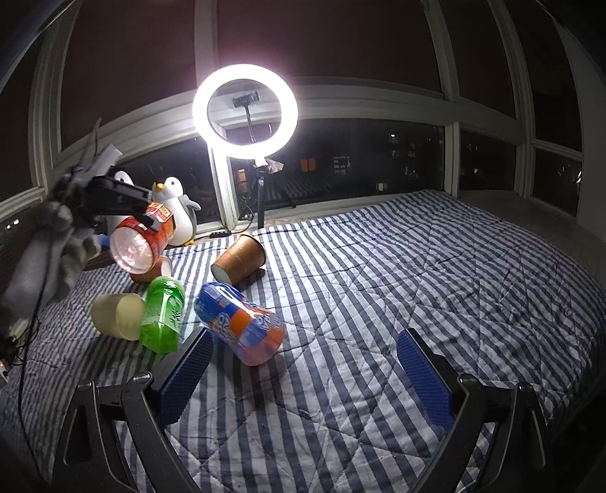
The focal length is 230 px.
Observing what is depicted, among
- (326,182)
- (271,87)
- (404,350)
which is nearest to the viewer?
(404,350)

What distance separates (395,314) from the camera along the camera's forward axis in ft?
0.972

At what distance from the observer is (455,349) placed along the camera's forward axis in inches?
8.90

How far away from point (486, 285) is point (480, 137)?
3.142ft

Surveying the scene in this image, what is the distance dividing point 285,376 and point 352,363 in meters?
0.077

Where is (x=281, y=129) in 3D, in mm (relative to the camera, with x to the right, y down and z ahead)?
(-54, -318, 494)

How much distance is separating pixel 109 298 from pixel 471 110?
1310 millimetres

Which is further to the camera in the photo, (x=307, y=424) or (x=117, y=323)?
(x=117, y=323)

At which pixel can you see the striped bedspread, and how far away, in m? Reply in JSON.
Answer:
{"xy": [379, 303], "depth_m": 0.320}

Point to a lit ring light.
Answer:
[245,118]

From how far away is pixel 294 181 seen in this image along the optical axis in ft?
2.430

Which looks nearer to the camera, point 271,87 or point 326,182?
point 271,87

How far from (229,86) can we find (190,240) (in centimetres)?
46.9

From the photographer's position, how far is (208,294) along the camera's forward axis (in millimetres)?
280

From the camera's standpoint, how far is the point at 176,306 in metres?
0.302

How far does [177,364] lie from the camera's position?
0.079m

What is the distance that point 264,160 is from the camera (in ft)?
1.866

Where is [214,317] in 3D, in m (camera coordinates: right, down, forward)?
(-0.107, 0.065, 0.258)

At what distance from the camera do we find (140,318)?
30.0 centimetres
